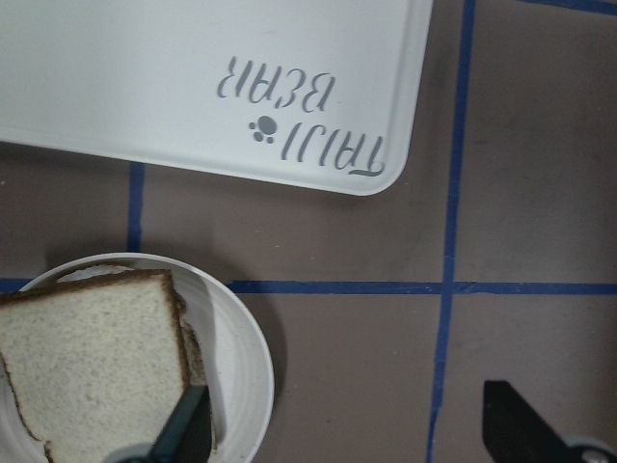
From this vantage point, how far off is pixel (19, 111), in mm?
Approximately 303 mm.
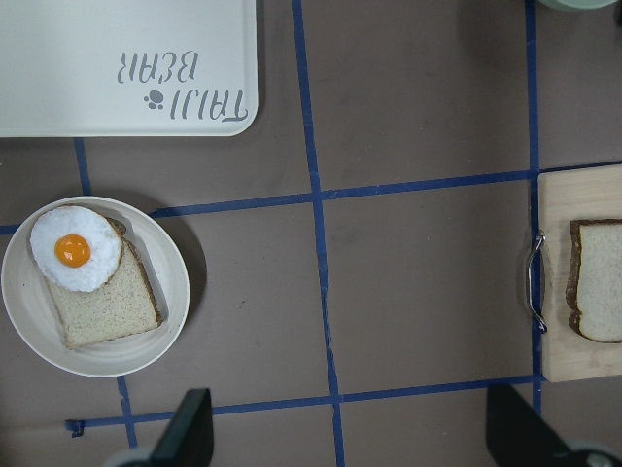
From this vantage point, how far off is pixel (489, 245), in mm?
Approximately 498 mm.
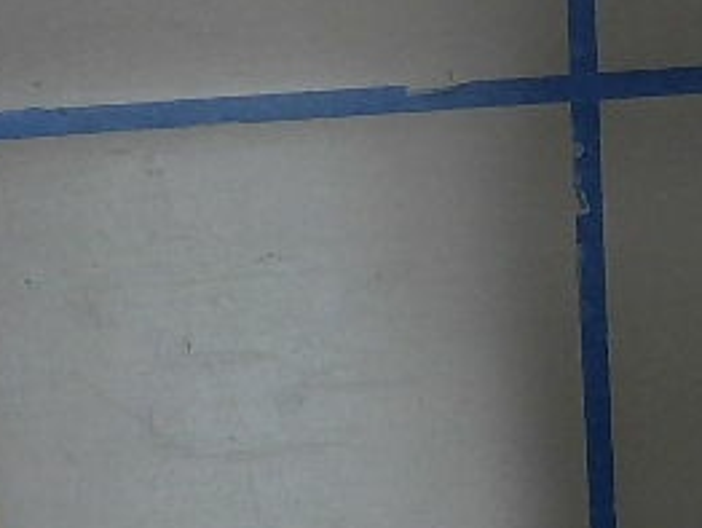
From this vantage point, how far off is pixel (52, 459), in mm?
Approximately 484 mm.
